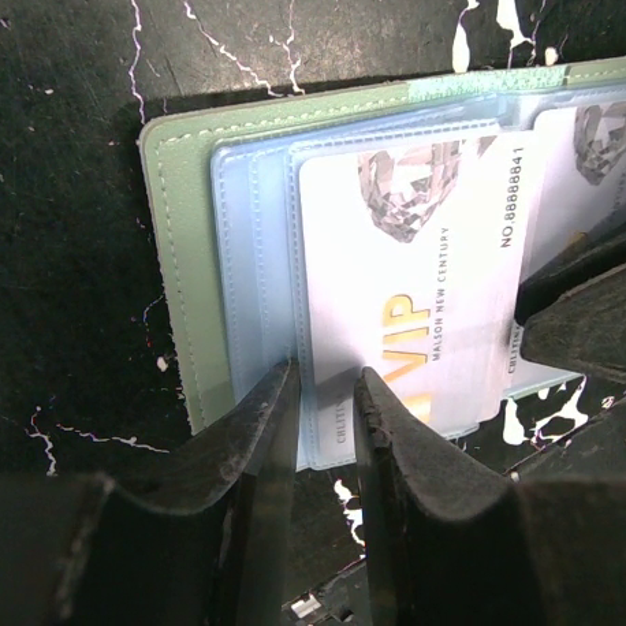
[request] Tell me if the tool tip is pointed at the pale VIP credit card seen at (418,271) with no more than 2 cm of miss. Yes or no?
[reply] no
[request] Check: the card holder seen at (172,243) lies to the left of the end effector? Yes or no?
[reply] yes
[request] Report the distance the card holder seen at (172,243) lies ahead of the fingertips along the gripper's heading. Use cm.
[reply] around 0.6 cm
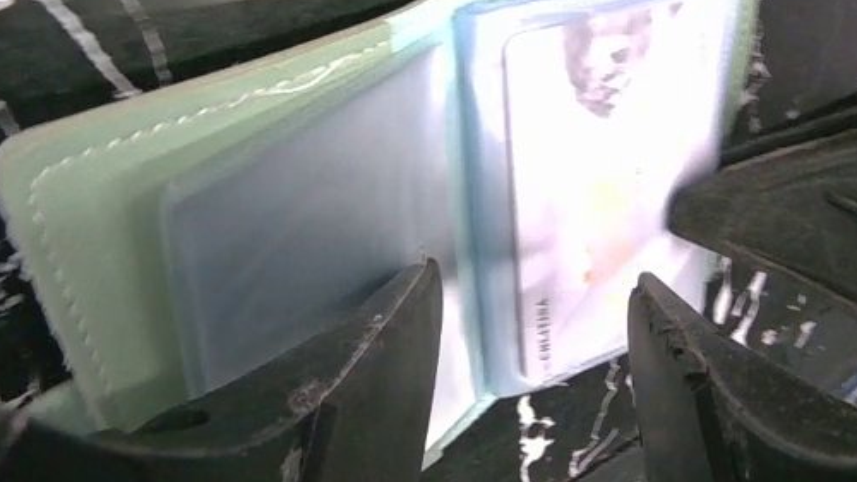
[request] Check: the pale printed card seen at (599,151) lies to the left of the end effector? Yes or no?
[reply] no
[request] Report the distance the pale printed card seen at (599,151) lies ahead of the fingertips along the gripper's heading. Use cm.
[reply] around 2.7 cm
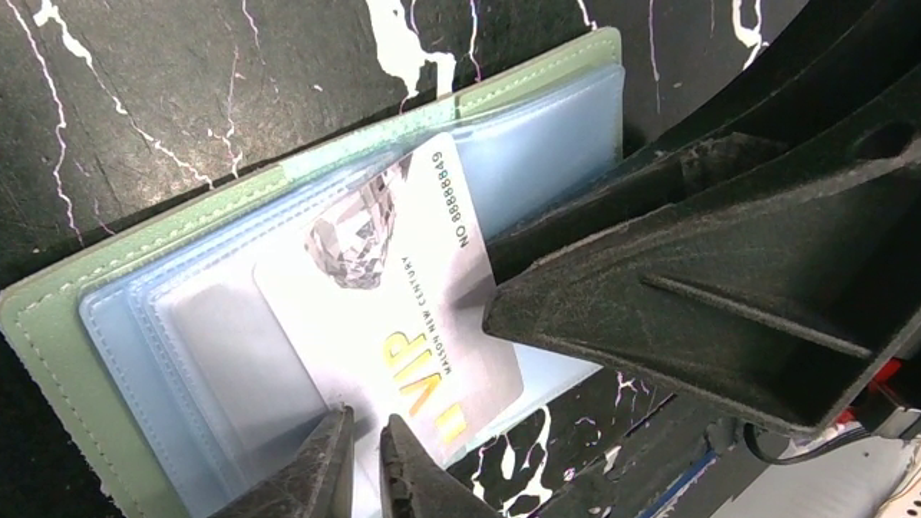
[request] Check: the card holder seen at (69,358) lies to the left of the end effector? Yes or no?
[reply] yes
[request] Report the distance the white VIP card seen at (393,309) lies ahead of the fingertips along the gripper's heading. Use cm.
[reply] around 1.9 cm
